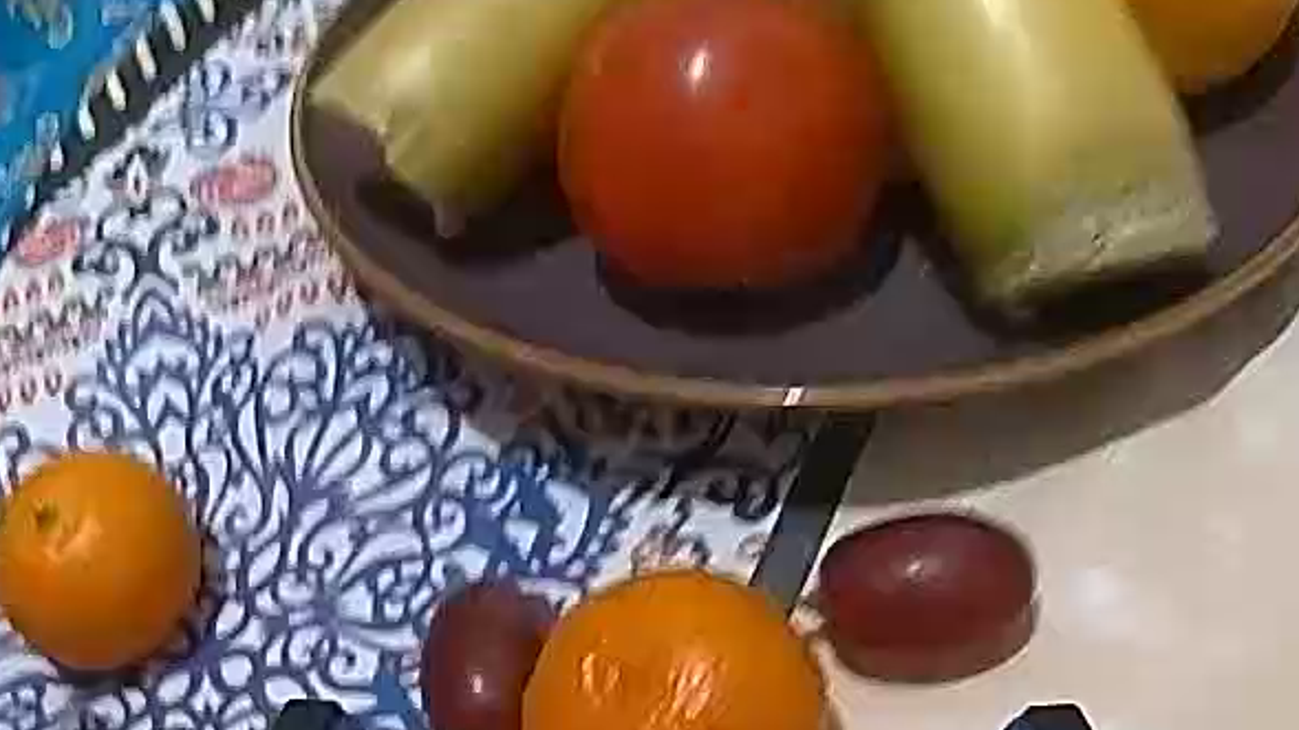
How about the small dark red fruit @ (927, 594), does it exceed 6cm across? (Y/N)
N
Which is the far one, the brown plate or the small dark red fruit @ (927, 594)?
the brown plate
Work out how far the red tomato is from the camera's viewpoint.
18.1cm
